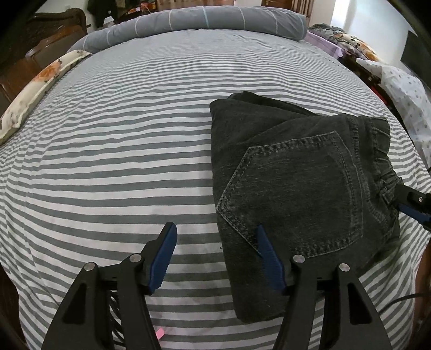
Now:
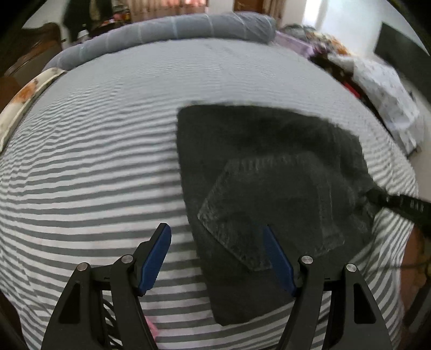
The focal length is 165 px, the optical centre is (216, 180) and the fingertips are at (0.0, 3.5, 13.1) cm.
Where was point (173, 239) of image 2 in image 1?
[198, 229]
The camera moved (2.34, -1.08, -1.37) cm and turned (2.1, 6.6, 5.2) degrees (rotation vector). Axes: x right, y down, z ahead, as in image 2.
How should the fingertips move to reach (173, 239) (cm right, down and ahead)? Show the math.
Match in image 1: (198, 229)
Lens distortion: too large to triangulate
Estimated depth ≈ 14.7 cm
Right of the camera ≈ -4.0 cm
Down from the camera ≈ 5.6 cm
From the fingertips = (right, down, depth) - fingertips = (-4.0, 5.6, 14.7) - (0.0, 3.5, 13.1) = (-4.0, 2.1, 1.6) cm
Would the fingertips close on that exact spot? no
